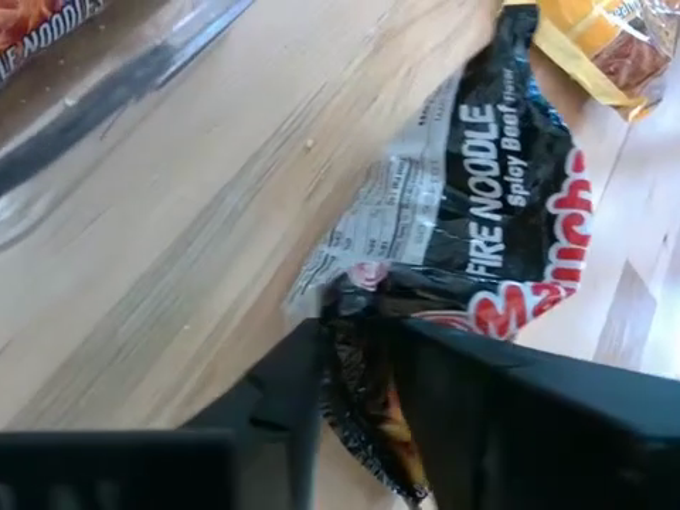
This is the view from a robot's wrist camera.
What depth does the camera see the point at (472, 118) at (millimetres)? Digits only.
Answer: 144
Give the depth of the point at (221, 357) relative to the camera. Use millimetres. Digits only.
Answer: 147
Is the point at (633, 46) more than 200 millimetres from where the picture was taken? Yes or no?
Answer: Yes
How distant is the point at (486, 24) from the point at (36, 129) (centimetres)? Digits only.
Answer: 22.9
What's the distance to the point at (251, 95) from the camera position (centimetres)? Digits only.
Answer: 16.6
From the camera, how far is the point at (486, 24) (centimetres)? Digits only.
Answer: 25.5
